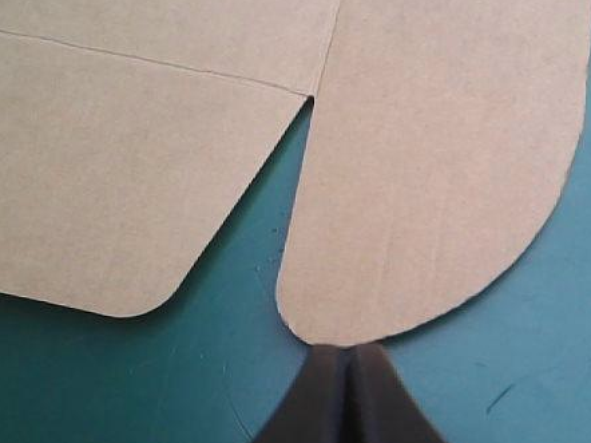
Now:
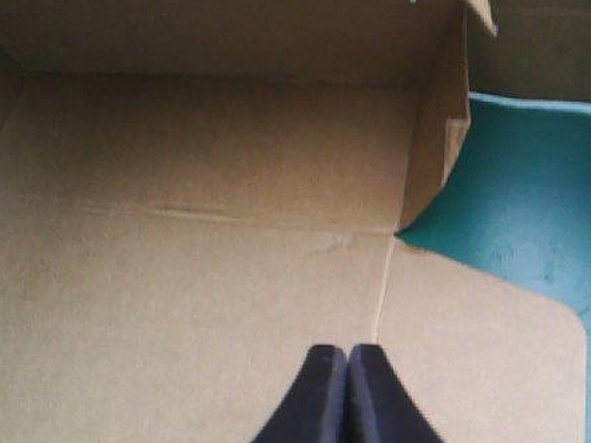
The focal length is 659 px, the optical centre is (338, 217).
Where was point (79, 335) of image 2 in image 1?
out of view
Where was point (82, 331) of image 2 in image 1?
out of view
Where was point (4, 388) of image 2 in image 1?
out of view
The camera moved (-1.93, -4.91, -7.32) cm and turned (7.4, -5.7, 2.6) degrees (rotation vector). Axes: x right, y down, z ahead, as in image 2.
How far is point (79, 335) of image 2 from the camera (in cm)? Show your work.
Same point in image 1: out of view, so can't triangulate
Estimated depth ≈ 30.9 cm
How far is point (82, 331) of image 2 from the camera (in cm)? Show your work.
Same point in image 1: out of view, so can't triangulate
Estimated depth ≈ 30.9 cm
